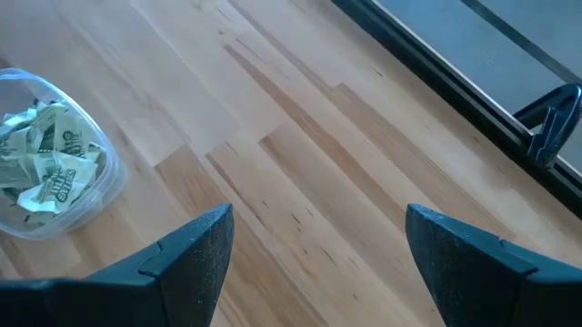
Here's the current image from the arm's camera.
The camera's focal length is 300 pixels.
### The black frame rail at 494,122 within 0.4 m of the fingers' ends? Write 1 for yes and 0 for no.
1

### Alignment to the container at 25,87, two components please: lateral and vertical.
0.281 m left; 0.025 m up

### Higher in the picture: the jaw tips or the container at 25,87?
the container at 25,87

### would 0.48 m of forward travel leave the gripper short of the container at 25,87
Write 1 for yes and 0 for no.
0

